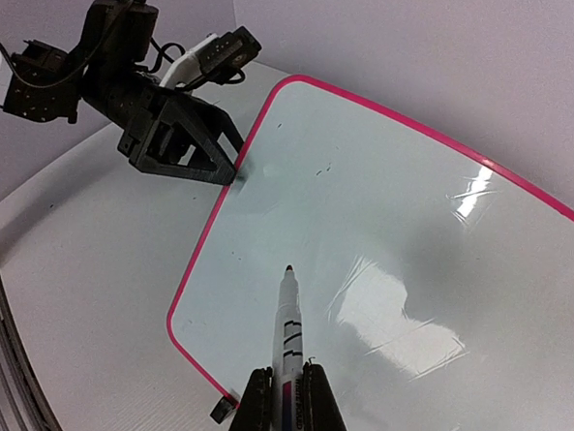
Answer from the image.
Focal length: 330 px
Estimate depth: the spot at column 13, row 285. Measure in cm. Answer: about 39.0 cm
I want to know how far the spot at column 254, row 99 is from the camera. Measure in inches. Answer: about 25.8 in
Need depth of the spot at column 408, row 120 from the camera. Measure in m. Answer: about 0.213 m
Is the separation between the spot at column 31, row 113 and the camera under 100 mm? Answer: no
